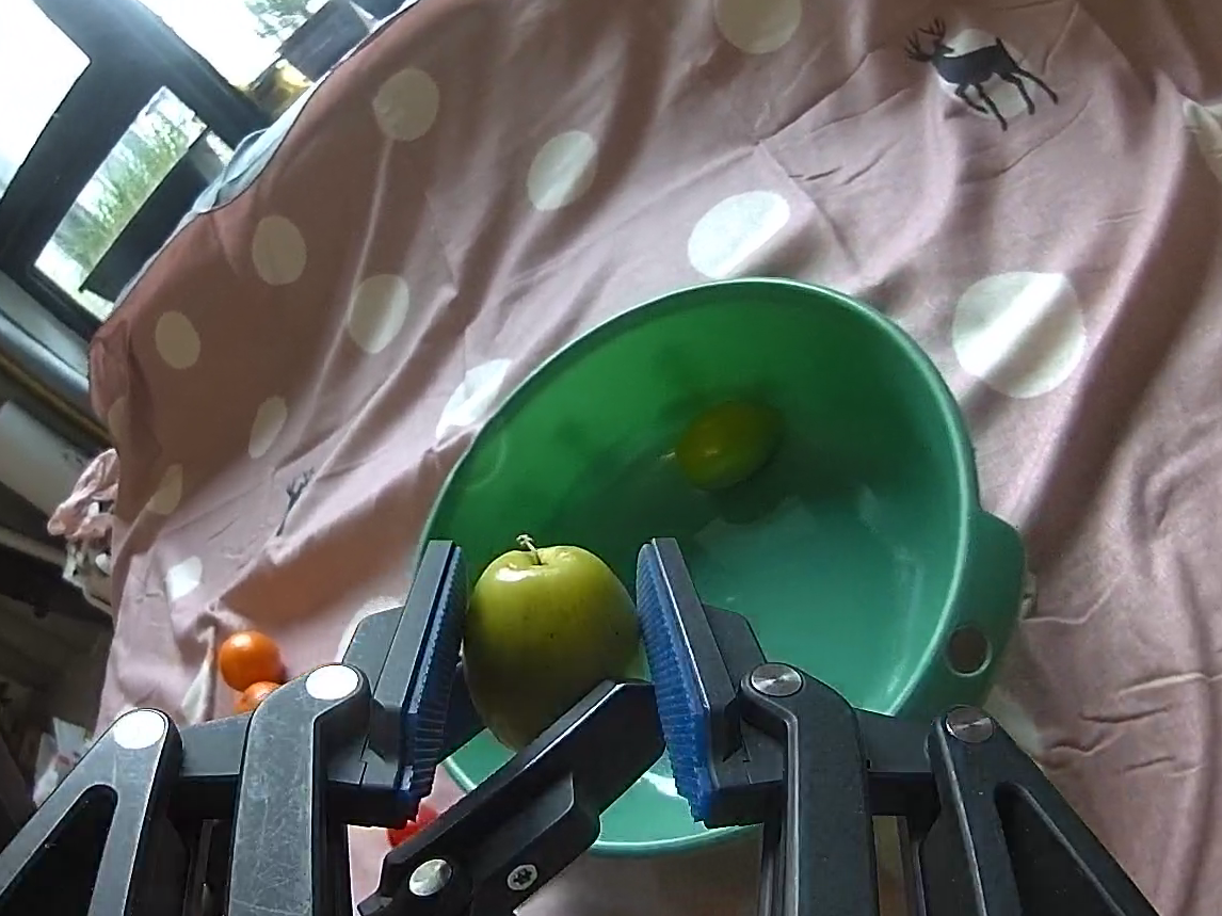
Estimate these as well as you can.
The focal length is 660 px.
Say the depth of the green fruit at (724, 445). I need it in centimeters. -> 26.8
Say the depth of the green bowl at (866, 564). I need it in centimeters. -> 22.1
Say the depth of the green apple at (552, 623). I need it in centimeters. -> 10.8
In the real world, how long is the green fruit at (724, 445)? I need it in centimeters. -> 4.8
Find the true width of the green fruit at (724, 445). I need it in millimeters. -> 33
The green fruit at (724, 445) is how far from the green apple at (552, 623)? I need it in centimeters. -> 17.6
